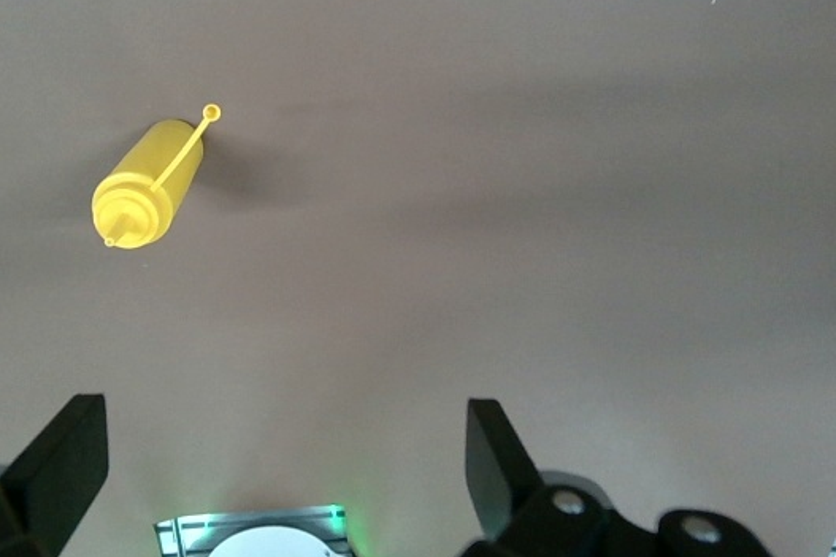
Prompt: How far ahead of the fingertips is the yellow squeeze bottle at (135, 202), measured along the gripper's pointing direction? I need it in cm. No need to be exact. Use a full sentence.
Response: Looking down the gripper's axis, the fingertips are behind the yellow squeeze bottle at (135, 202) by 19 cm.

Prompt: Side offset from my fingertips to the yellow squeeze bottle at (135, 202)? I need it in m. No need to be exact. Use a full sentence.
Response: Seen from the wrist camera, the yellow squeeze bottle at (135, 202) is offset from the fingertips by 0.10 m left.

